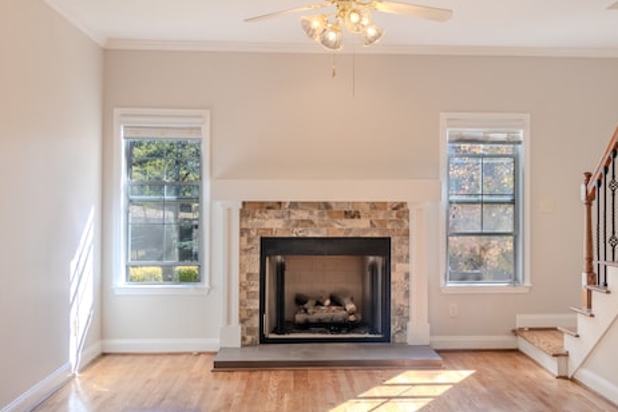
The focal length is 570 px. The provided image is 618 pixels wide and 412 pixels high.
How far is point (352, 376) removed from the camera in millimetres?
4580

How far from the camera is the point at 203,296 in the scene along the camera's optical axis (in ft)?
17.5

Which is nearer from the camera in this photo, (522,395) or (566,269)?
(522,395)

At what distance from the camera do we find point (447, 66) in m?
5.34

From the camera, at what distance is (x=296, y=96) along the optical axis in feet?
17.4

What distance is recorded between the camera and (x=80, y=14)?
452 cm

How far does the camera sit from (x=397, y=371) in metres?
4.71

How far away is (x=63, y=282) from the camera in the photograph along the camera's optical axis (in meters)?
4.42

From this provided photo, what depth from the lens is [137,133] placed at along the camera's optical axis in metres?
5.33

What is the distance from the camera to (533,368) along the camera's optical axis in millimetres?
4752

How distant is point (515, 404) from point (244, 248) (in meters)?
2.63

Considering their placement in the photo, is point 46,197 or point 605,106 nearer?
point 46,197

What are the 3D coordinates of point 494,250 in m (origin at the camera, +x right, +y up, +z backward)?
(1.79, -0.43, -5.44)

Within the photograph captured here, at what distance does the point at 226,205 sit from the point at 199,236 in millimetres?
463

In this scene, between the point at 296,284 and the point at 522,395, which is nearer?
the point at 522,395

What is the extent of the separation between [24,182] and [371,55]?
3153 mm

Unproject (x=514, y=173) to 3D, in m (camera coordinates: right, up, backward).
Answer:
(1.99, 0.32, -5.42)

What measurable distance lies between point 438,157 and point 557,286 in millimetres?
1687

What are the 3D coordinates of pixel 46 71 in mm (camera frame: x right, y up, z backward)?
(-1860, 955, -4094)

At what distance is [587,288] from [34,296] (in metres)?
3.92

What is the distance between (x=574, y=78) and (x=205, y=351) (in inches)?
172
